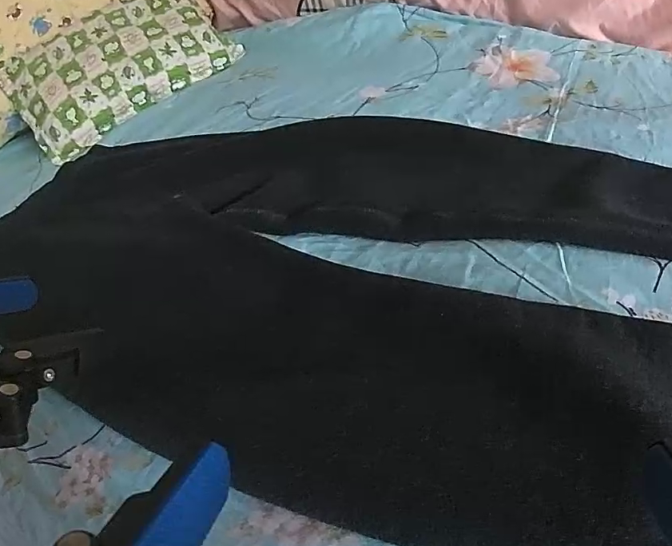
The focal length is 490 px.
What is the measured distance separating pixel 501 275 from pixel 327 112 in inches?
12.60

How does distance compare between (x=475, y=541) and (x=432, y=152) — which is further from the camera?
(x=432, y=152)

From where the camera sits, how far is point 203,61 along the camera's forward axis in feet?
2.31

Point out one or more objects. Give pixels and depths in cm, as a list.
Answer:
- pants (440, 378): 18.8 cm

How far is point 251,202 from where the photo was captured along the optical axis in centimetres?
36.5

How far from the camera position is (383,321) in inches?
8.91

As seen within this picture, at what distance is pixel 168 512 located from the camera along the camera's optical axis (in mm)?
82

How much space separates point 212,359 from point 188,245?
11.3 cm

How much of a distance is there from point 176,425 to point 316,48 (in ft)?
1.93

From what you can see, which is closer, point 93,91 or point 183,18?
point 93,91

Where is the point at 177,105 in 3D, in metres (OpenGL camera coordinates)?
(-0.228, 0.230, -0.634)

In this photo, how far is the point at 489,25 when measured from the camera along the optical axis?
1.920 feet

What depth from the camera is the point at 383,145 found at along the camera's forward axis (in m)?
0.38

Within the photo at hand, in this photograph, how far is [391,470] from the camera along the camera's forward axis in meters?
0.16

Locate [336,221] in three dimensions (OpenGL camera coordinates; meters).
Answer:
(0.000, 0.034, -0.327)

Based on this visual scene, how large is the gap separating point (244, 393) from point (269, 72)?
0.55m

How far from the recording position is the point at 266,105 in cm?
54.7
